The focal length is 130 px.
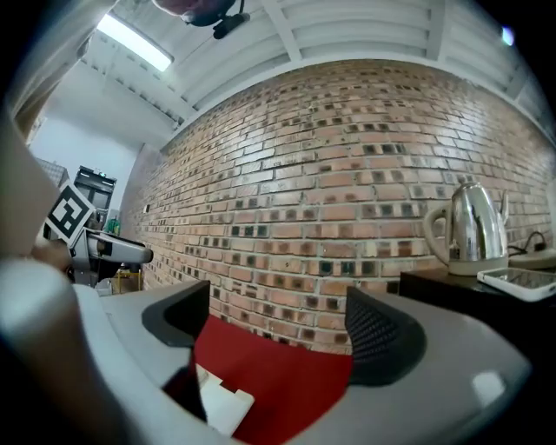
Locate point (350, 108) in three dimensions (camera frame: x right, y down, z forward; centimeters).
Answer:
(37.9, -59.5, 50.9)

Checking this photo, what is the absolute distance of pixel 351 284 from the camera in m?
0.379

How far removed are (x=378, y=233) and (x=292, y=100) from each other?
0.911 metres

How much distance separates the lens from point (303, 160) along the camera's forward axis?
1.778ft

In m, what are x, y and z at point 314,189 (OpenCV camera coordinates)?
(0.140, -0.124, 0.497)

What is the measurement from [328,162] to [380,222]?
0.303m

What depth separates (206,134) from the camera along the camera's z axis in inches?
39.32

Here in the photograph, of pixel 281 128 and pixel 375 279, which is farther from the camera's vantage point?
pixel 281 128

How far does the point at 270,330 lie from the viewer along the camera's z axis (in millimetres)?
438

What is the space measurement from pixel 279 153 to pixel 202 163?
0.650m

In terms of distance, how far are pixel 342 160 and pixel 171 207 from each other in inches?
50.82

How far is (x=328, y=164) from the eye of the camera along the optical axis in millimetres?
495

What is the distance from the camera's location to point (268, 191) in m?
0.577

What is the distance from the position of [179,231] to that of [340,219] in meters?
1.017

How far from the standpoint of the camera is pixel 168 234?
900 millimetres

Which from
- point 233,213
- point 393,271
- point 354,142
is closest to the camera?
point 393,271

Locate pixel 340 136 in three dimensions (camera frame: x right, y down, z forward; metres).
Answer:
(0.279, -0.387, 0.500)

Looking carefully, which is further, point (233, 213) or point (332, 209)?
point (233, 213)

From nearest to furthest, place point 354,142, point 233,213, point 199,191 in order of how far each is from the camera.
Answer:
point 354,142 → point 233,213 → point 199,191

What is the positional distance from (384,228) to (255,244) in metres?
0.491

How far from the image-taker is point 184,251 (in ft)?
2.447

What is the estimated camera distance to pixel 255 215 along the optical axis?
0.575 meters

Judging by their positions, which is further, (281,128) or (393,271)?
(281,128)
